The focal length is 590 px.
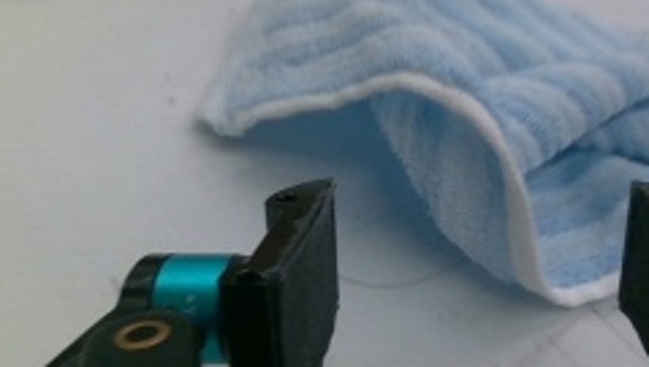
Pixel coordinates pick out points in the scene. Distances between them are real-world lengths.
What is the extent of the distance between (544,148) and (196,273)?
0.439 ft

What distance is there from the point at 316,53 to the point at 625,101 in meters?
0.109

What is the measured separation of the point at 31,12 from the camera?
0.221 meters

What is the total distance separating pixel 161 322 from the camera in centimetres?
7.1

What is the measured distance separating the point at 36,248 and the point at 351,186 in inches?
3.27

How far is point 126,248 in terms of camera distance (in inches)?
6.11

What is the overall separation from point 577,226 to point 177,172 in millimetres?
122

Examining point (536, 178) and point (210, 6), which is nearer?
point (536, 178)

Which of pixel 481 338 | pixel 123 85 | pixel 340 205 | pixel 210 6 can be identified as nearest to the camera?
pixel 481 338

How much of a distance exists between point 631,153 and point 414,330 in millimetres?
111

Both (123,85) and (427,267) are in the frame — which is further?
(123,85)

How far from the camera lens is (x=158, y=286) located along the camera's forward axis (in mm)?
79

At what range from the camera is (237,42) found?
22.3 cm

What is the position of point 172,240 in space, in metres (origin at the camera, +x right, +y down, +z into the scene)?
(-0.038, 0.015, 0.159)

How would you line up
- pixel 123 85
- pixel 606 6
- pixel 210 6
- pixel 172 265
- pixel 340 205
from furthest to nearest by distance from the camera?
pixel 606 6 > pixel 210 6 > pixel 123 85 > pixel 340 205 > pixel 172 265

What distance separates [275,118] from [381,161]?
0.038 metres

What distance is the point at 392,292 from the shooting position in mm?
156

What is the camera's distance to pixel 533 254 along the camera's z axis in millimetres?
145

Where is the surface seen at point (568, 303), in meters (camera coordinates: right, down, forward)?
(0.068, 0.033, 0.156)

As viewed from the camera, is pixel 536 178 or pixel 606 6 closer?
pixel 536 178

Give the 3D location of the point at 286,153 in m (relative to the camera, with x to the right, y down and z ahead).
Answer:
(-0.011, -0.009, 0.189)

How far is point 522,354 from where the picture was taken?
0.147 m

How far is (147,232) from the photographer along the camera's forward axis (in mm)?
160
